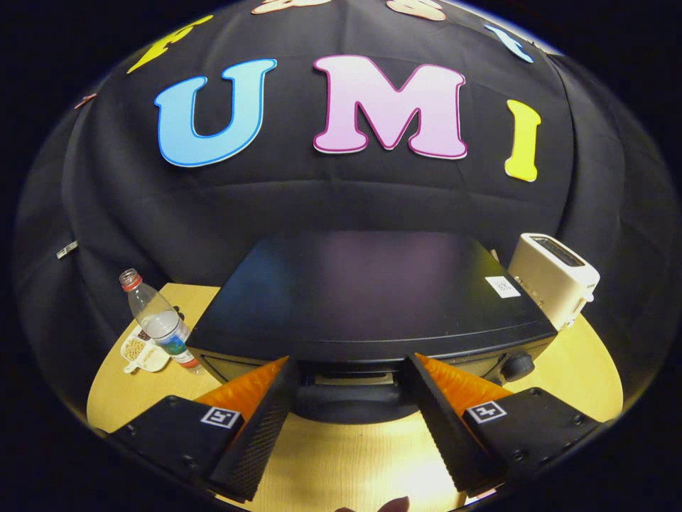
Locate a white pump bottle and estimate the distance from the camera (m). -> white pump bottle not visible
Find a black toaster oven and give the pixel. -> (364,291)
Which one is deeper in the image, point (242,203) or point (295,301)? -> point (242,203)
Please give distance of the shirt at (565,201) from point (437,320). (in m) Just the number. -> not visible
